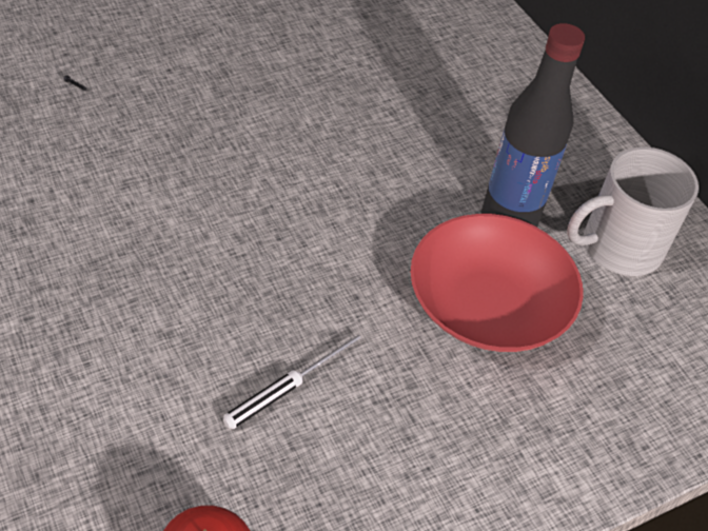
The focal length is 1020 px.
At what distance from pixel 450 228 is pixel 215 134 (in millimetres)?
280

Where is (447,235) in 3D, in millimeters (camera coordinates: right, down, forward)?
(90, -29, 989)

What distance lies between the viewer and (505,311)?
3.166ft

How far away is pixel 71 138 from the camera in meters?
1.06

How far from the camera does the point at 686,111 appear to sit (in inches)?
41.99

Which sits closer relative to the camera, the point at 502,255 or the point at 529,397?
the point at 529,397

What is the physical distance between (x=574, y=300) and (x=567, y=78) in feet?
0.67

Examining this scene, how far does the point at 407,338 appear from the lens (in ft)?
3.08

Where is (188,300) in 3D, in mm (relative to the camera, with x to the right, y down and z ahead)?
(-155, 33, 944)

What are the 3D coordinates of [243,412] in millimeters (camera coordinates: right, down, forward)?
(-93, 124, 857)

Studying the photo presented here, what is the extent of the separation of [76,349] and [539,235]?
449 millimetres

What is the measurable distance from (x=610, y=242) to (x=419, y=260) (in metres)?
0.19

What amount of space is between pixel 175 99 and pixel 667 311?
56.2 centimetres

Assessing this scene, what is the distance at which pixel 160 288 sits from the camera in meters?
0.95

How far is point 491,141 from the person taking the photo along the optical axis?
43.98 inches

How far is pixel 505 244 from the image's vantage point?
1.00m

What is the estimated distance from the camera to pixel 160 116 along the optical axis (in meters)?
1.10

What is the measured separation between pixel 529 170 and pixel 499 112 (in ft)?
0.69

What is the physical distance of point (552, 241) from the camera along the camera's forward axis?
0.98m
